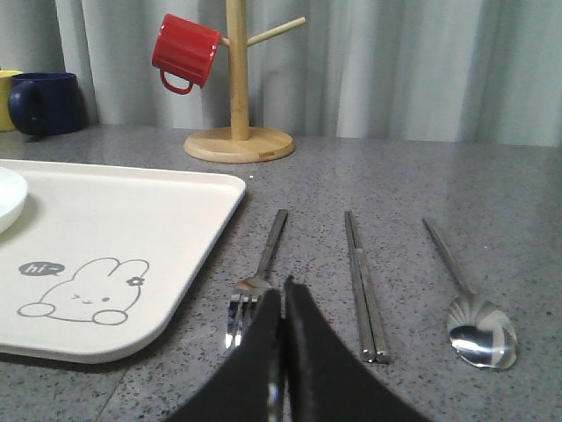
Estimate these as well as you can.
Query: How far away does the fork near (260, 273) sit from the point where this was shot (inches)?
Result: approximately 11.8 inches
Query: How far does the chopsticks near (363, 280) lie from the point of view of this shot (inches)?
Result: approximately 11.6 inches
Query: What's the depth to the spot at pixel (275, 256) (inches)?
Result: approximately 13.0 inches
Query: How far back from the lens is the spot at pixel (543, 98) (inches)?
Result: approximately 23.7 inches
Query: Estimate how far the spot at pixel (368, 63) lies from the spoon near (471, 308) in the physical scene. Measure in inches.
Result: approximately 16.9 inches
